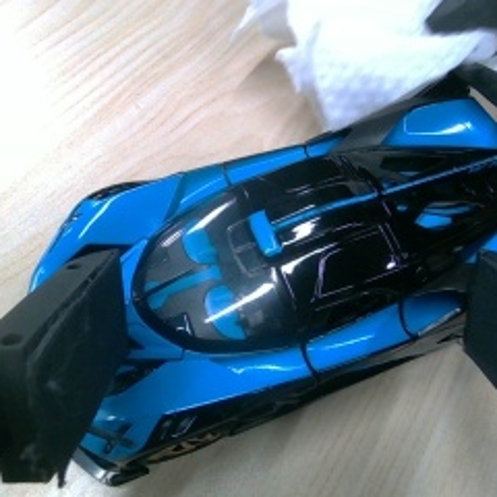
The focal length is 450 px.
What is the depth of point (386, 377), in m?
0.12
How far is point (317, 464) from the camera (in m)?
0.11
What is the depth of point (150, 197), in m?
0.10
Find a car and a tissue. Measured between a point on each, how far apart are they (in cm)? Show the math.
Car: pixel (299, 249), depth: about 8.9 cm
Tissue: pixel (361, 56), depth: about 12.5 cm
Gap across the image: about 5.8 cm
Depth gap = 12.5 - 8.9 = 3.6 cm
Total distance = sqrt(gap across the image^2 + depth gap^2) = sqrt(5.8^2 + 3.6^2) = 6.8 cm
